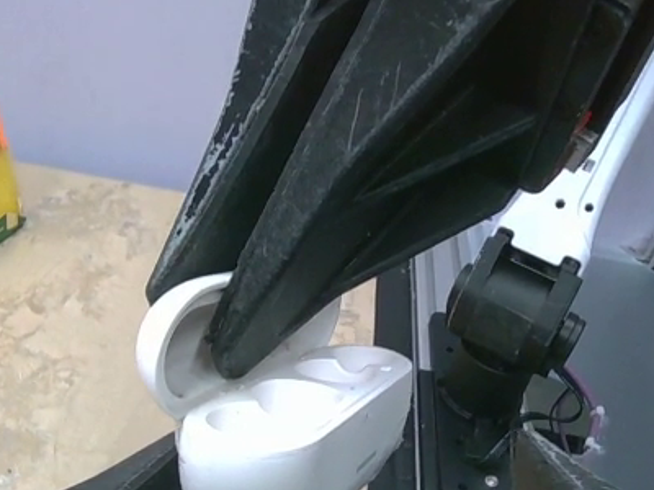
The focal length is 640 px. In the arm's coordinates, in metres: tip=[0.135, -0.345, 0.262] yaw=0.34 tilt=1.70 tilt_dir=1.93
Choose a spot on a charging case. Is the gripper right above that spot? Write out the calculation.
Charging case: pixel (278, 443)
Spot straight below the gripper: (357, 443)
Gap right in the image: about -0.016 m
Gap up in the image: about -0.031 m
Image right, in the arm's axes = (cos(yaw), sin(yaw)) = (cos(0.34), sin(0.34)) = (0.943, 0.333)
Image up, in the arm's axes = (-sin(yaw), cos(yaw)) = (-0.333, 0.943)
Move = gap right * image right + gap up * image up = -0.016 * (0.943, 0.333) + (-0.031) * (-0.333, 0.943) = (-0.005, -0.035) m
Goal = tip + move = (0.135, -0.345) + (-0.005, -0.035) = (0.130, -0.380) m
Distance to move = sqrt((-0.005)^2 + (-0.035)^2) = 0.035 m
Lined up (within 0.02 m)? 0.035 >= 0.02, so no
